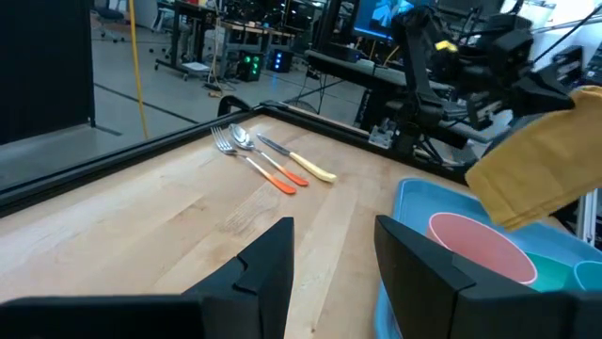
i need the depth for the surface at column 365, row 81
1.25 m.
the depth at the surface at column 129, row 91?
3.08 m.
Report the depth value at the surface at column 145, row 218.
0.33 m.
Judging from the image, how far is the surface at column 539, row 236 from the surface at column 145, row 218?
0.63 m.
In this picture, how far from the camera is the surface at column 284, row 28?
4.33 m.
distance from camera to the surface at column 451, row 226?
0.28 m.
